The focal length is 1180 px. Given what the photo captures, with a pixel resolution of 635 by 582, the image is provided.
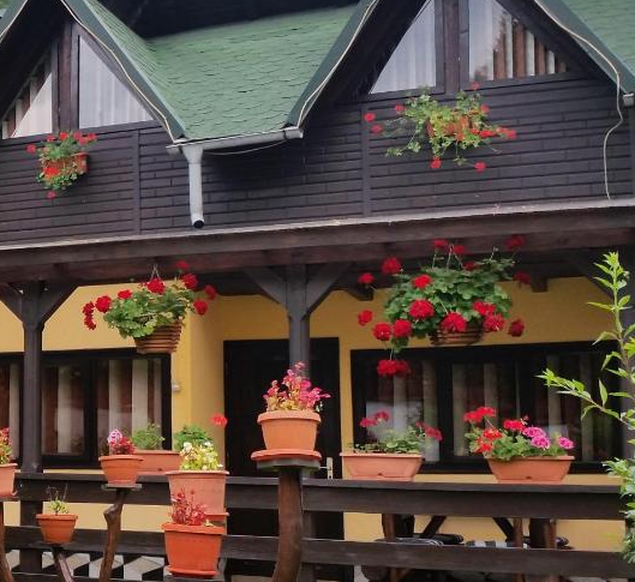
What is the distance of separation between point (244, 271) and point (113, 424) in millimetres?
3555

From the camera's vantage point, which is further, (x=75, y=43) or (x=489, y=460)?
(x=75, y=43)

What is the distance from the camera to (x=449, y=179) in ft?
37.3

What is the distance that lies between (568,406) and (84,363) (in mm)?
4959

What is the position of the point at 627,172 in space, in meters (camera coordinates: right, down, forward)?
(2.85, -1.09, 10.99)

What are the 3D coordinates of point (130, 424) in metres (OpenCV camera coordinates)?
(-1.93, 1.37, 12.03)

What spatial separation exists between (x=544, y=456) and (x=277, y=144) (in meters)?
4.86

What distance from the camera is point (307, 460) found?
5480mm

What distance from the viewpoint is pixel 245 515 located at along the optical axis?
470 inches

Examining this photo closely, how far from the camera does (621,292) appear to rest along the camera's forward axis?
8.84 meters

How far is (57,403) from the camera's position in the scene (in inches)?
486

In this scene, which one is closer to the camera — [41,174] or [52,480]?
[52,480]

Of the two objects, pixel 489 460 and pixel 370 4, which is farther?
pixel 370 4

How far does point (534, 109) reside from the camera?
36.9ft

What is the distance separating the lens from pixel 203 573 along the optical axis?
207 inches

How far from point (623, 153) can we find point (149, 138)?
15.8 ft

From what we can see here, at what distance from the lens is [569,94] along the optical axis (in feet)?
36.7

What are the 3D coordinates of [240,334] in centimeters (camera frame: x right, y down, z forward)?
(-80, 45, 1214)

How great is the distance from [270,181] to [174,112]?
125 cm

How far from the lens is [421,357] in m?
11.6

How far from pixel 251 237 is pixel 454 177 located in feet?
10.6
